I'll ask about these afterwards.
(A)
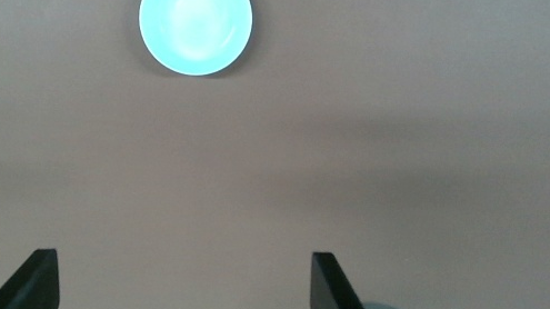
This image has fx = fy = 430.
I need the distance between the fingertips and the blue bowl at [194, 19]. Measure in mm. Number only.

357

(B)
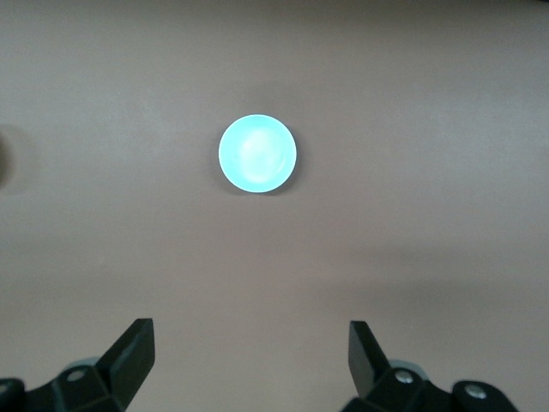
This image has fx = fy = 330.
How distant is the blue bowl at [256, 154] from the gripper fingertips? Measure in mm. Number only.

408

